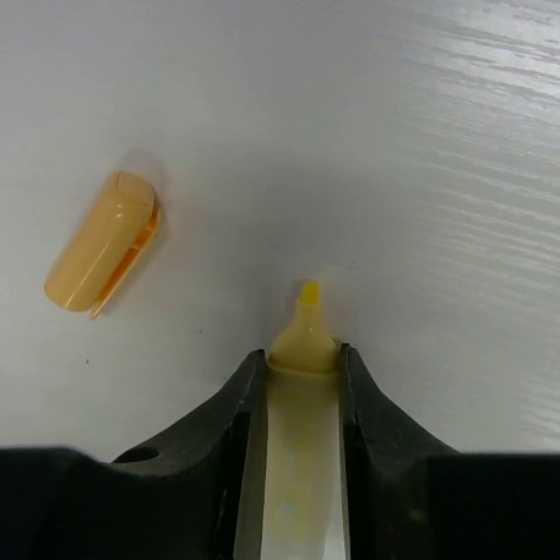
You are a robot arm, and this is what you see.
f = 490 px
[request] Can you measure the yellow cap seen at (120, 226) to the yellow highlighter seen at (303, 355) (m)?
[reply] 0.062 m
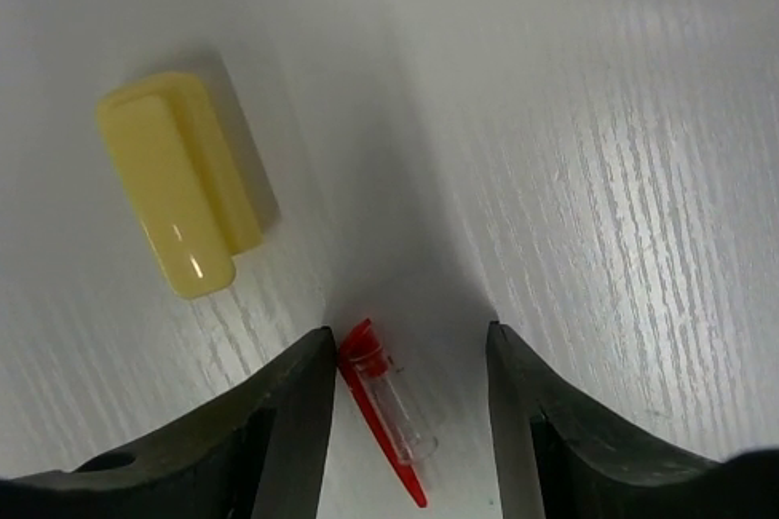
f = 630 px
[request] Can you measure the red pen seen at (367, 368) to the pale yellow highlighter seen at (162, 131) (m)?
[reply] 0.068 m
